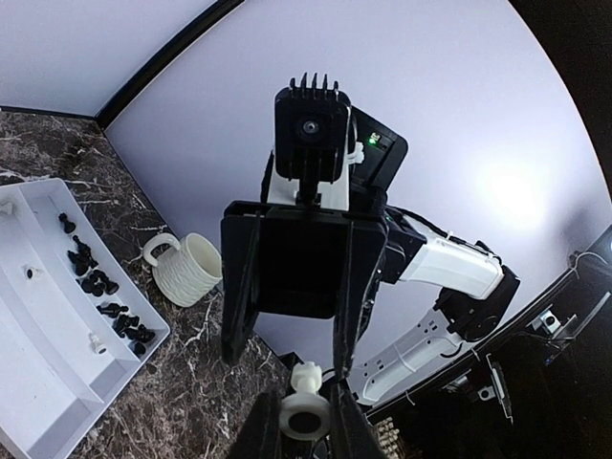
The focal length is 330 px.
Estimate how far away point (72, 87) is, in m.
0.496
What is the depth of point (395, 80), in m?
0.617
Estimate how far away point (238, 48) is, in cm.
63.2
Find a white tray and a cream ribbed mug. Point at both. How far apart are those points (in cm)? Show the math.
White tray: pixel (58, 386), depth ≈ 23.8 cm
Cream ribbed mug: pixel (187, 270), depth ≈ 47.6 cm
Offset in the image plane ≈ 11.6 cm
Depth offset = 47.6 - 23.8 = 23.8 cm
Total distance = √(offset in the image plane² + depth offset²) = √(11.6² + 23.8²) = 26.5 cm
